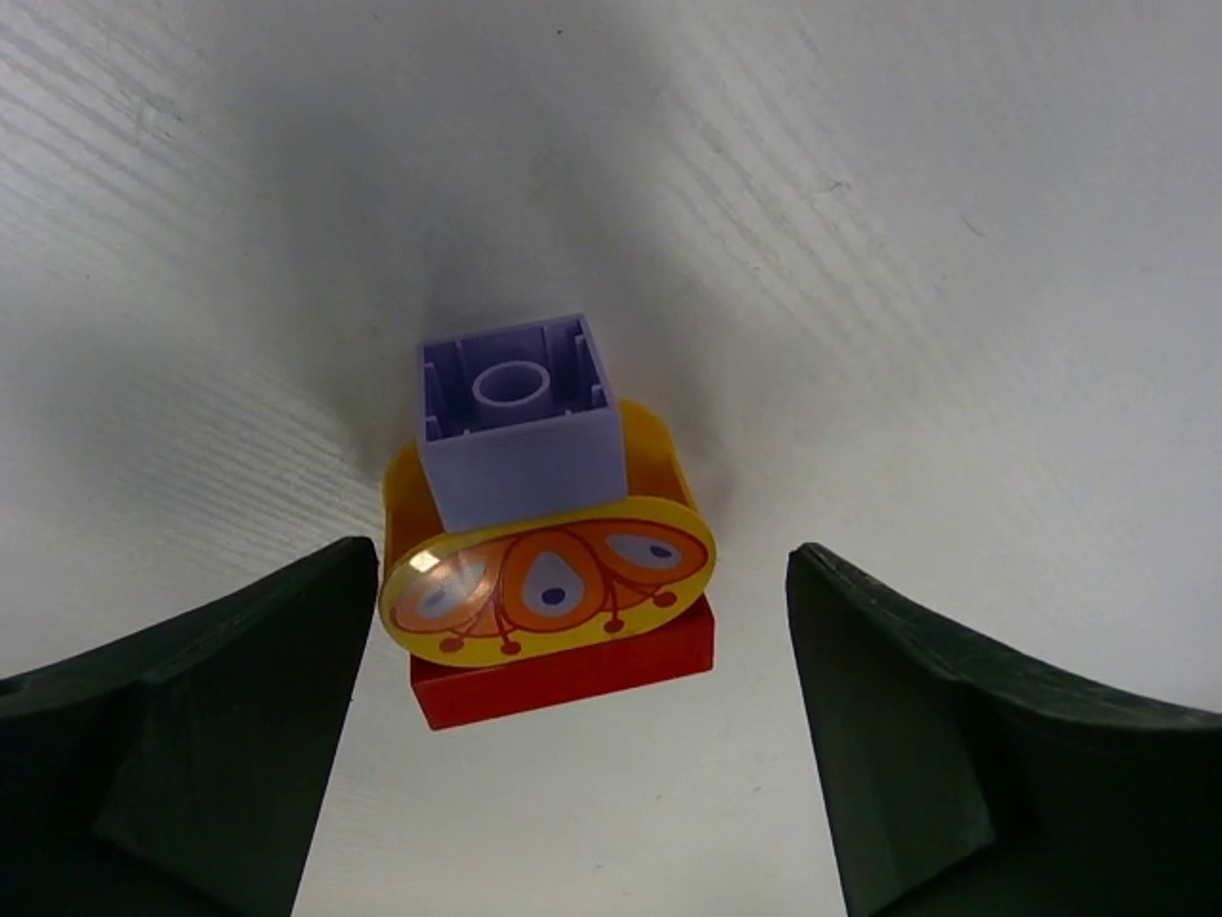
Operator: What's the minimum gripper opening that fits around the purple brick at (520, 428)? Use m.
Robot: Somewhere near 0.031 m.
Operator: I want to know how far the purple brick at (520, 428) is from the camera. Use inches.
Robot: I'd estimate 4.5 in.
